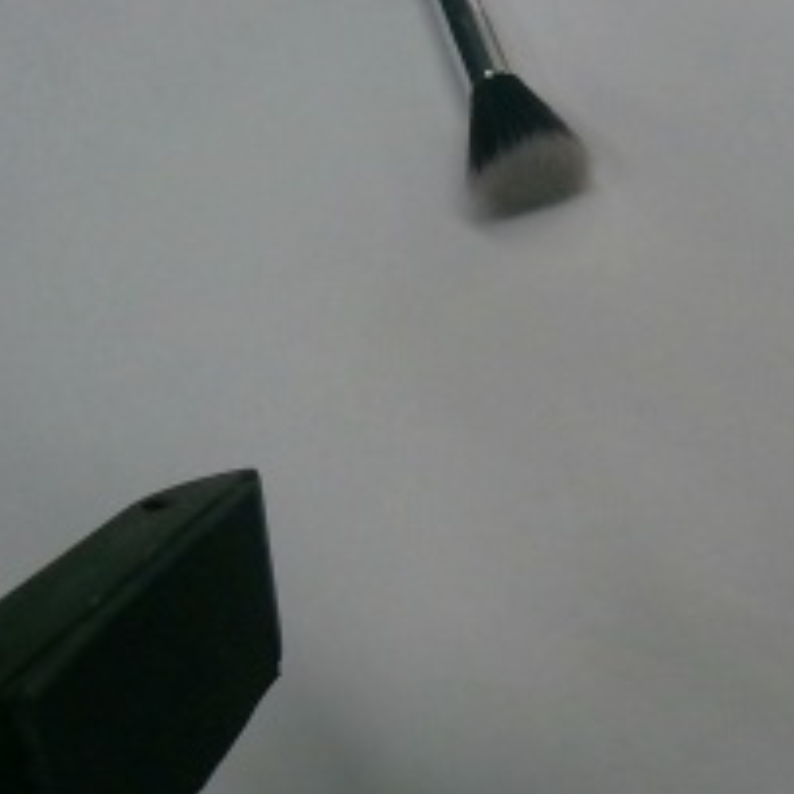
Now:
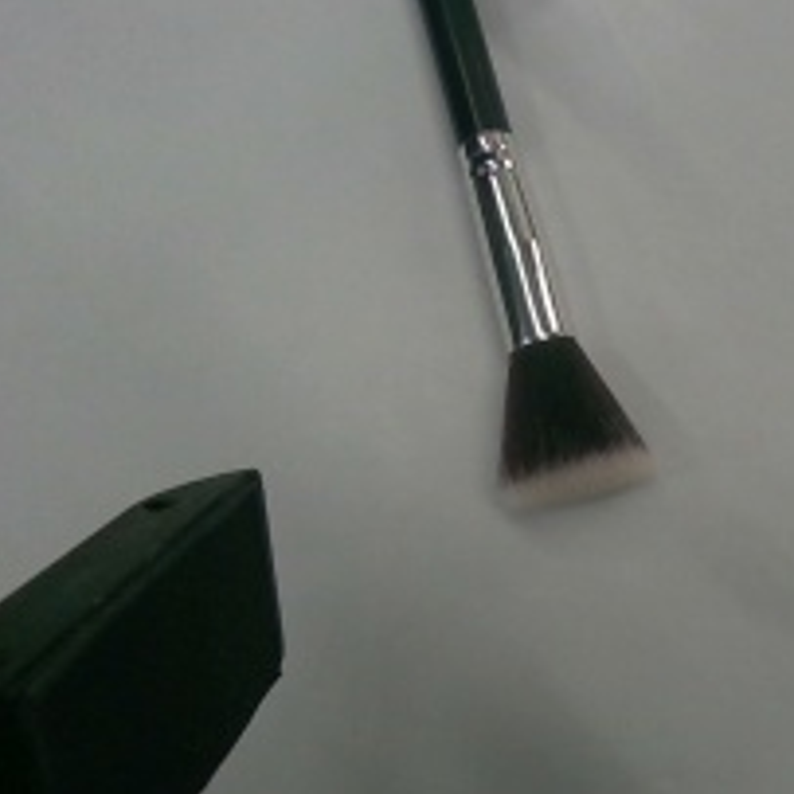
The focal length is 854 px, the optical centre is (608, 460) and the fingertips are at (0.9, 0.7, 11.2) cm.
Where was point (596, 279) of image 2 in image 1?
[538, 44]
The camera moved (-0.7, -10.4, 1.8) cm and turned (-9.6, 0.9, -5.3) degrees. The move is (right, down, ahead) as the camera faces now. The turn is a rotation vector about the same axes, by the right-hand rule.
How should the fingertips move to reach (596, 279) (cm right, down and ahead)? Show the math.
Same point in image 1: (538, 44)
Lens distortion: small
Without the rotation = (538, 44) rotated by (9.6, -0.9, 5.3) degrees = (566, -157)
Parallax in y = -157 − 279 = -436 px
Pixels from centre = -157 − 460 = -617 px
Depth = (focal length × move down − pixels from centre × move ahead) ÷ parallax = (854 × (-10.4) − (-617) × 1.8) ÷ (-436) = (-8881.6 − (-1110.6)) ÷ (-436) = -7771 ÷ (-436) = 17.8 cm
Right of the camera = (x − centre x) × depth ÷ focal length = (596 − 608) × 17.8 ÷ 854 = -0.3 cm
Down from the camera = (y − centre y) × depth ÷ focal length = (279 − 460) × 17.8 ÷ 854 = -3.8 cm
Offset = (right, down, depth) − fingertips = (-0.3, -3.8, 17.8) − (0.9, 0.7, 11.2) = (-1.2, -4.5, 6.6) cm
If I closed now, would that point be between the fingertips? no
